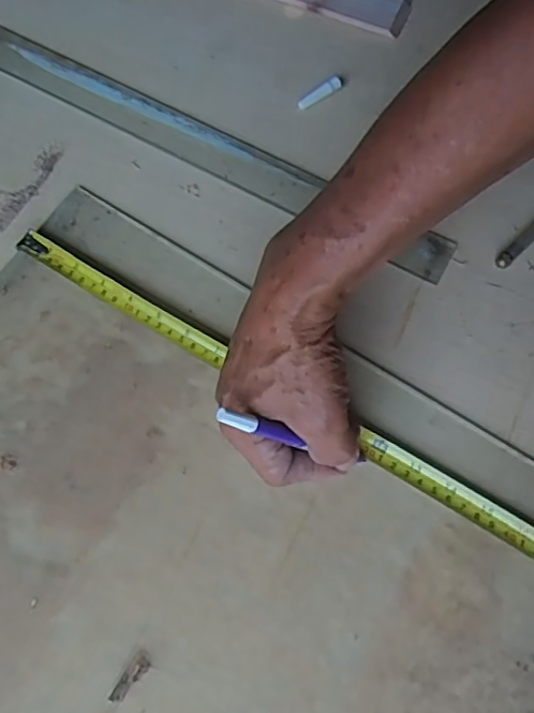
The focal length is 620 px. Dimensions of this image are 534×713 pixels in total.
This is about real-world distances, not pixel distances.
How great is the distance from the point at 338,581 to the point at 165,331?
0.657ft

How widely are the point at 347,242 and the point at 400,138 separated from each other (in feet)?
0.181

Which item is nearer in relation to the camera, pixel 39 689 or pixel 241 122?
pixel 39 689

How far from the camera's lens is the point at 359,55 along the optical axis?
0.501m

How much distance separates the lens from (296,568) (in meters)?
0.407

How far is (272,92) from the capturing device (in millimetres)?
501

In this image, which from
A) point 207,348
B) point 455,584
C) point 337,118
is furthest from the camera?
point 337,118

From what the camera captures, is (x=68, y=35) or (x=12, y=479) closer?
(x=12, y=479)

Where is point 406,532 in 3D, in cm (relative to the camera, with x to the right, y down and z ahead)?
(8.9, 11.0, 40.5)

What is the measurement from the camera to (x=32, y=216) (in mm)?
485

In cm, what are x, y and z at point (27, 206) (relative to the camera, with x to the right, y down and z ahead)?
(-18.7, -11.8, 48.7)

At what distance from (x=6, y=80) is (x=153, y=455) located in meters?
0.345

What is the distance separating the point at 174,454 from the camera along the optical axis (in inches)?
16.90

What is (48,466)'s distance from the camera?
0.432 m

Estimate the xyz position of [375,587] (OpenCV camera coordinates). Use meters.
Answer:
(0.068, 0.140, 0.399)

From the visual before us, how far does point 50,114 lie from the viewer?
0.506 m

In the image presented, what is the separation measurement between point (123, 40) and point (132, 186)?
142 millimetres

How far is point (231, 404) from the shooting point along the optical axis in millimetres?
353

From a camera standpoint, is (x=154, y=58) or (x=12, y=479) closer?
(x=12, y=479)

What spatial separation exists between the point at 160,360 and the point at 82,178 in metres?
0.166

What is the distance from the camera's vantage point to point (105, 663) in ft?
1.308

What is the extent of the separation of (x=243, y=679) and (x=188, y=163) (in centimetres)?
35.9

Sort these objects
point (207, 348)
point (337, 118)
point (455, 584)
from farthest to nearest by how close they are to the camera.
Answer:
point (337, 118), point (207, 348), point (455, 584)
